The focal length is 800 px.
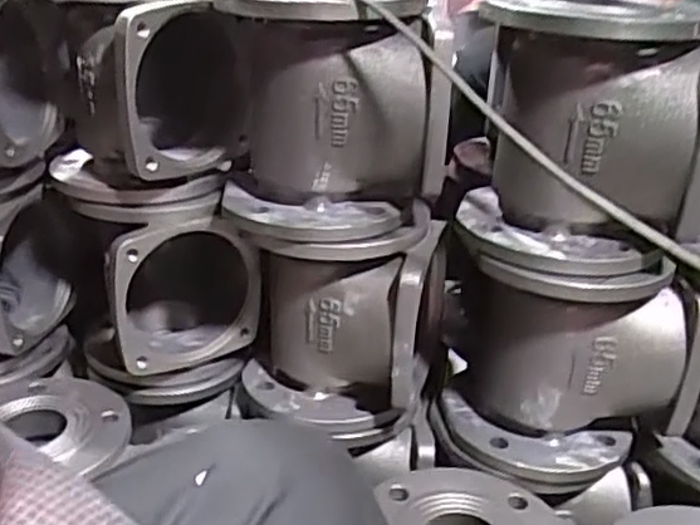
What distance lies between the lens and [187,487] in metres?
0.309

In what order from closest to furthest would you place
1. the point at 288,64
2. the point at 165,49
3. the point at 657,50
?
the point at 657,50
the point at 288,64
the point at 165,49

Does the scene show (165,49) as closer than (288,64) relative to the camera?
No

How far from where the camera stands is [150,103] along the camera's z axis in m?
0.785

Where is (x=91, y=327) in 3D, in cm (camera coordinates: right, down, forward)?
(-30.3, 7.6, 92.6)

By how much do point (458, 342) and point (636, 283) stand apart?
1.051ft

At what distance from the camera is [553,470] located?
71.0 centimetres

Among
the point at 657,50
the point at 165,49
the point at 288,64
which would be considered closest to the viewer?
the point at 657,50

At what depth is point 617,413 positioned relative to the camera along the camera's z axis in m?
0.708

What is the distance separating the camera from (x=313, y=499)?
31.5 centimetres

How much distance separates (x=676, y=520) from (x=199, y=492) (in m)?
0.512

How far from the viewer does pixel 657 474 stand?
74.2 centimetres

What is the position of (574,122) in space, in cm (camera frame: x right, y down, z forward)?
(16.7, -10.4, 59.9)

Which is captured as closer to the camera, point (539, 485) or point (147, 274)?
point (539, 485)

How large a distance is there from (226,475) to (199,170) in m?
0.476

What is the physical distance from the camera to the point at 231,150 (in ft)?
2.510

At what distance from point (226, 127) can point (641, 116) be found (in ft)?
1.237

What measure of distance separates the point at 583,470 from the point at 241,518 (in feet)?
1.594

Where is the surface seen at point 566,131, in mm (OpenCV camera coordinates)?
(162, -98, 604)

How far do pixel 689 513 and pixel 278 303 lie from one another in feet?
1.312

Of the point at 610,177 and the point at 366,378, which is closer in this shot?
the point at 610,177

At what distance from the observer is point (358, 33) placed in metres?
0.614

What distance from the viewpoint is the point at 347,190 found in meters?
0.698
